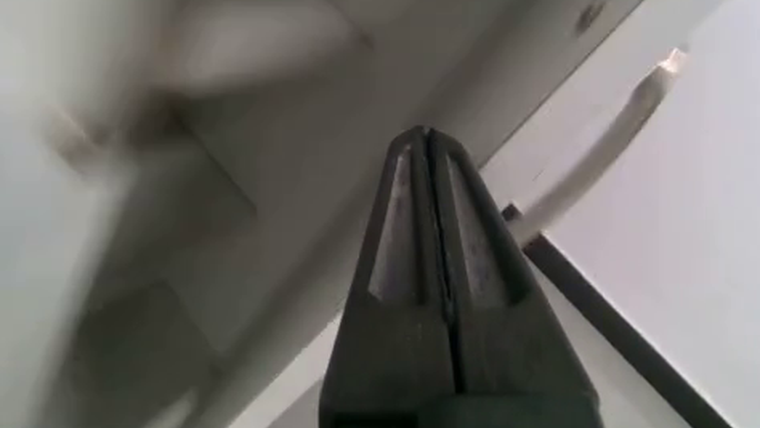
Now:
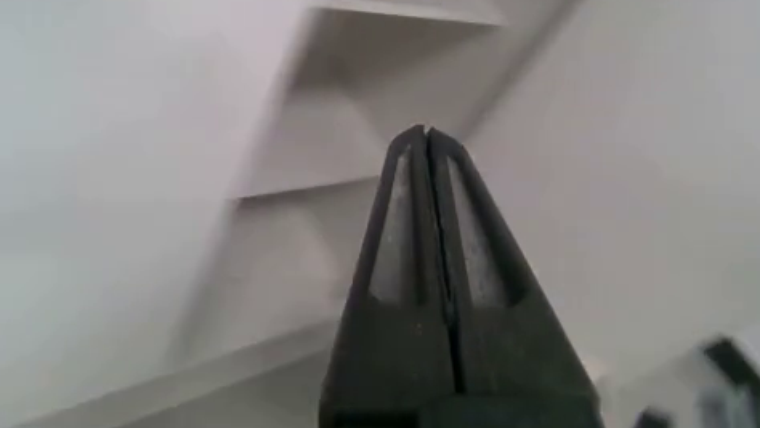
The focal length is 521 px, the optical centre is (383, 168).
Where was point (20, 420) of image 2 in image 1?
out of view
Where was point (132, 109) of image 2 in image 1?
out of view
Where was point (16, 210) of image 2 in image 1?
out of view
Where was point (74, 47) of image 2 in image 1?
out of view
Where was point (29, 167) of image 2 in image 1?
out of view
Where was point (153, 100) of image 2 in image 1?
out of view
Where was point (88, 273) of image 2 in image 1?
out of view
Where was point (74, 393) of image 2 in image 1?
out of view
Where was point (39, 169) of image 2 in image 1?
out of view
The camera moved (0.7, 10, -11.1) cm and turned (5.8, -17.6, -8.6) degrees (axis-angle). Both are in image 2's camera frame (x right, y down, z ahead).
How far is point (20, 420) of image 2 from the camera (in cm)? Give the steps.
In image 1: out of view, so can't triangulate
Estimated depth ≈ 45.4 cm
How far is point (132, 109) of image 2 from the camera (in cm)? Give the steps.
In image 1: out of view, so can't triangulate
Estimated depth ≈ 30.7 cm
